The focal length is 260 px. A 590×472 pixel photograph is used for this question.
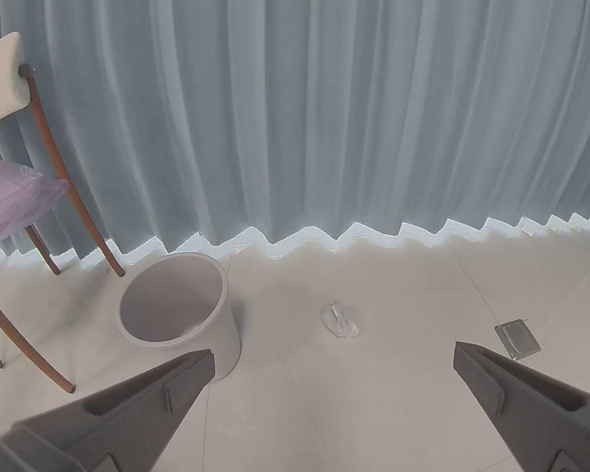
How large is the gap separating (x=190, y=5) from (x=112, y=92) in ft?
0.92

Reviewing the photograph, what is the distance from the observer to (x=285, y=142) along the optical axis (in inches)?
26.97

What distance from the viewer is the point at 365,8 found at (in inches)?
17.59

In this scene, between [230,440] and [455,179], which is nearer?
[230,440]

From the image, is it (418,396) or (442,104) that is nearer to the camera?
(418,396)

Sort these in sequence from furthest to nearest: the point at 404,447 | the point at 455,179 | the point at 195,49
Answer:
the point at 455,179 → the point at 195,49 → the point at 404,447

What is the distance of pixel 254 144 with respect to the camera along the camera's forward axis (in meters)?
0.69

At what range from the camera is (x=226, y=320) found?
0.47m

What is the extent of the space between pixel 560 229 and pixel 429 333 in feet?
3.04

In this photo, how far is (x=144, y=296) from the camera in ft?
1.68

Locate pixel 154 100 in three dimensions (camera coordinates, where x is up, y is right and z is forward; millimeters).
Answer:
(359, -392, 617)

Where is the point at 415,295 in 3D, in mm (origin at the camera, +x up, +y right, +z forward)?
(-173, 336, 671)

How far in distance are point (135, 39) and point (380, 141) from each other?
0.72 m

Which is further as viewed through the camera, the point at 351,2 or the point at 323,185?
the point at 323,185

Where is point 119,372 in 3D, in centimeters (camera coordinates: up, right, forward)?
(-34.0, -45.2, 55.1)

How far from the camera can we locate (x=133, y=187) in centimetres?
79.0

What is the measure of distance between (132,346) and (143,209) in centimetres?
45.1

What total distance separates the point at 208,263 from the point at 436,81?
2.308ft

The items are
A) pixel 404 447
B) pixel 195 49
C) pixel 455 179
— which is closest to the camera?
pixel 404 447

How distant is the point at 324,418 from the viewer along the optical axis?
1.504ft

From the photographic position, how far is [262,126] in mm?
607

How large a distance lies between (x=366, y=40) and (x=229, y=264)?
2.469ft

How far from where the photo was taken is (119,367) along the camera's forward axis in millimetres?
560
